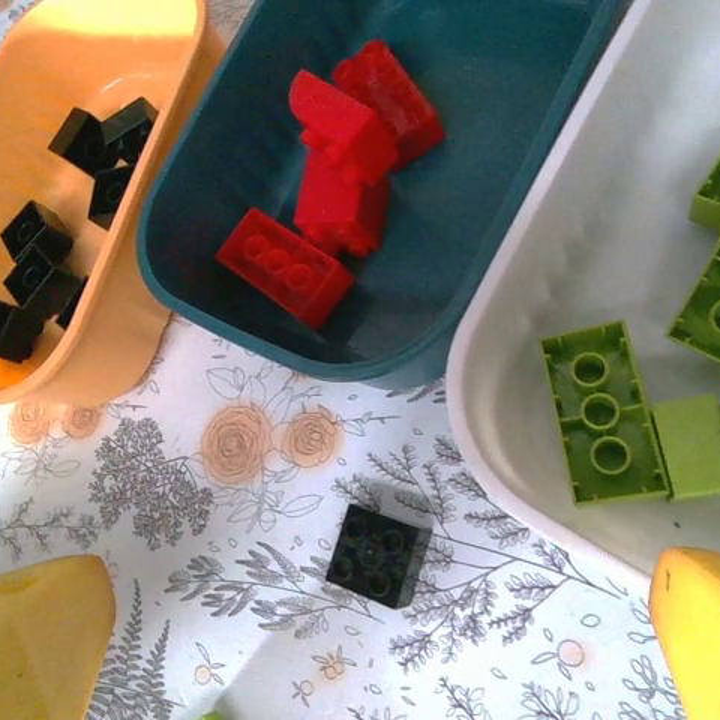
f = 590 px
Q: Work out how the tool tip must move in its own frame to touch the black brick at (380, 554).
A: Right 0.2 cm, down 9.3 cm, forward 10.4 cm
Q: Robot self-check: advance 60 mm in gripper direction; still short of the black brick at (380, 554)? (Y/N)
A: Y
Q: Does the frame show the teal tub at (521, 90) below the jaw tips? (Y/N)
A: N
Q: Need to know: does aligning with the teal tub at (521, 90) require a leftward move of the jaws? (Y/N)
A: N
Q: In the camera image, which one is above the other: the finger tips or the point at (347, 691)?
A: The finger tips
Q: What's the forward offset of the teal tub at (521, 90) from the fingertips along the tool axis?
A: About 24.3 cm
